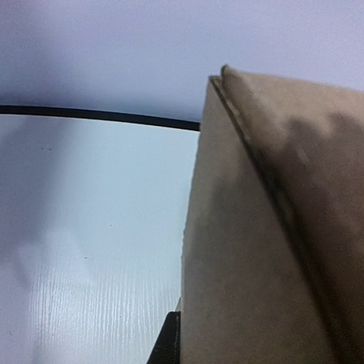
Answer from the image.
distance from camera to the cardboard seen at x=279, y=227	4.5 centimeters
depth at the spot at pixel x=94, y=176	37.1 centimeters
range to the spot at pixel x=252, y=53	36.2 centimeters
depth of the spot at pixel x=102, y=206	35.1 centimeters
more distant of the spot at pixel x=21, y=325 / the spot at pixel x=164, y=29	The spot at pixel x=164, y=29
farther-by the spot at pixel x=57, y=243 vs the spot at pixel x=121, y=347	4.5 centimeters
